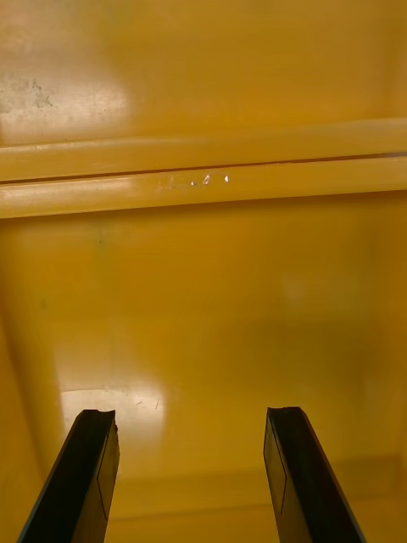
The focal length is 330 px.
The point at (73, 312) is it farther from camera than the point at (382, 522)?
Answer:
Nope
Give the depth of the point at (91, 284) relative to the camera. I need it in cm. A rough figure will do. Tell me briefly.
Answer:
Maybe 23 cm.
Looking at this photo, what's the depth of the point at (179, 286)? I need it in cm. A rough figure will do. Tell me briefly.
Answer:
Approximately 23 cm.
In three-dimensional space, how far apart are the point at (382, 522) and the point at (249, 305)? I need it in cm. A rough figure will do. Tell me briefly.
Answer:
About 23 cm.
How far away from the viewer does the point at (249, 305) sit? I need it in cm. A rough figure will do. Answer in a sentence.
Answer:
The depth is 24 cm.
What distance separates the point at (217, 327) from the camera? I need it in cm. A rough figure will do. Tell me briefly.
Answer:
Somewhere near 24 cm.
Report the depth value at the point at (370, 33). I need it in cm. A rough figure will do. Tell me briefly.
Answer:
Roughly 19 cm.
